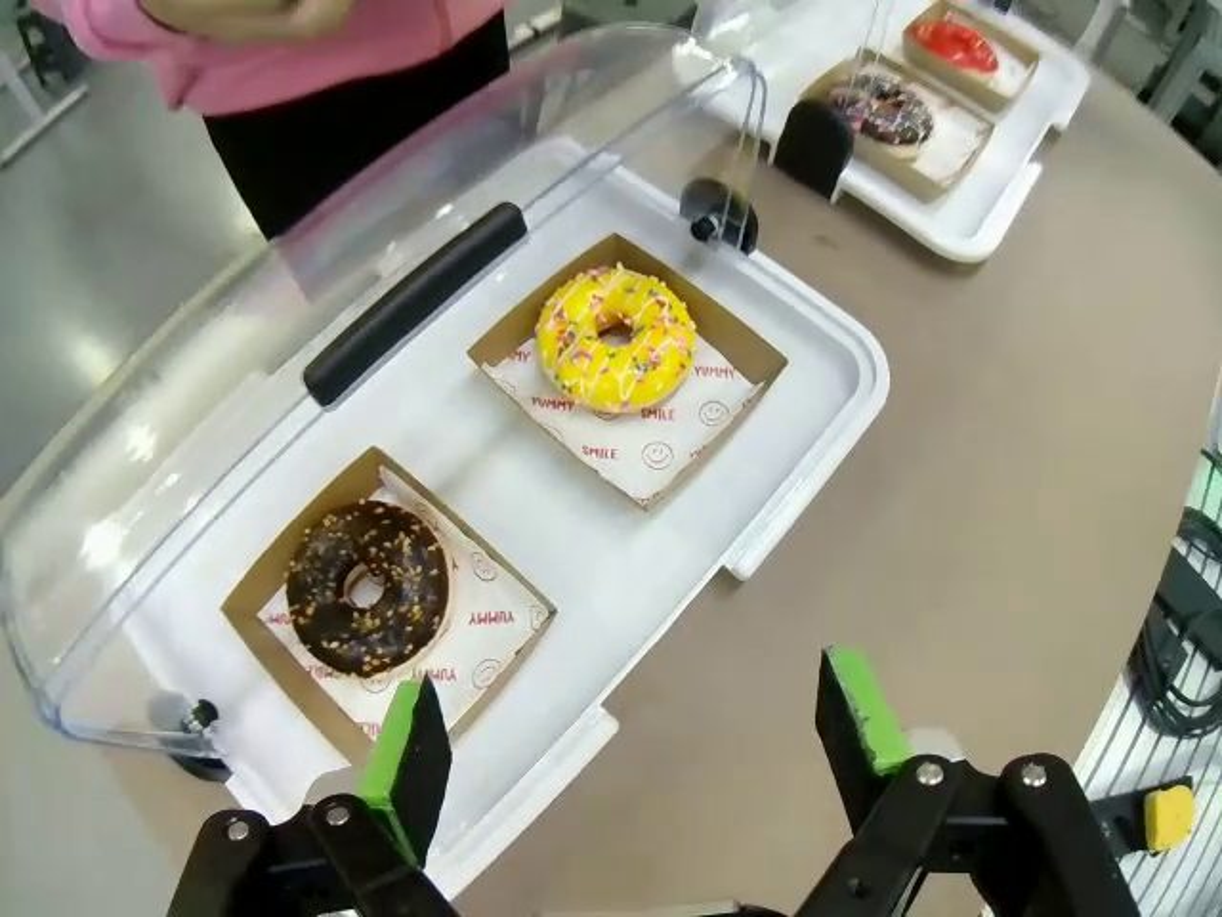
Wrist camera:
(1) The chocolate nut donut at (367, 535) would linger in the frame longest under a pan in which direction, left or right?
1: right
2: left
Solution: 2
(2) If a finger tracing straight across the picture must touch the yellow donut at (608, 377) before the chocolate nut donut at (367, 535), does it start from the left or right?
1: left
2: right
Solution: 2
